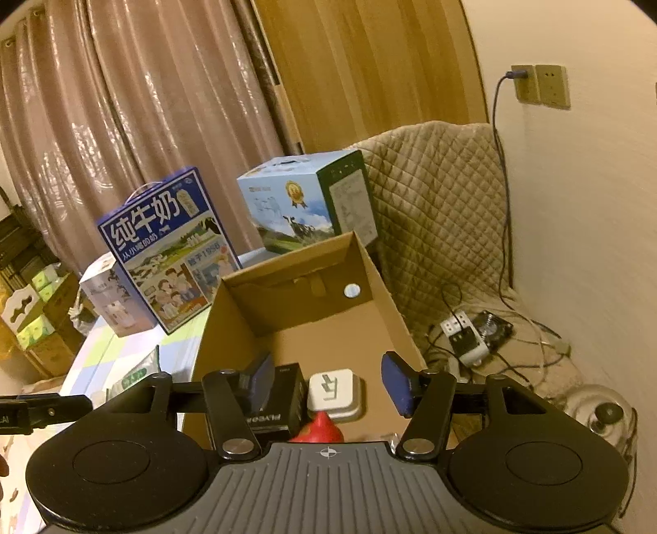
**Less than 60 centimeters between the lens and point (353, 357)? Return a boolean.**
true

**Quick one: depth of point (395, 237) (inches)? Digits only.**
28.3

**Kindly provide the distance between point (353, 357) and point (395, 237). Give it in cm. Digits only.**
39.2

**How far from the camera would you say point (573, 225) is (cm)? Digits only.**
49.4

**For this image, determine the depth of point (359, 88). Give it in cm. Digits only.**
59.9

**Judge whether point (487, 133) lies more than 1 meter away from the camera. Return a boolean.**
false

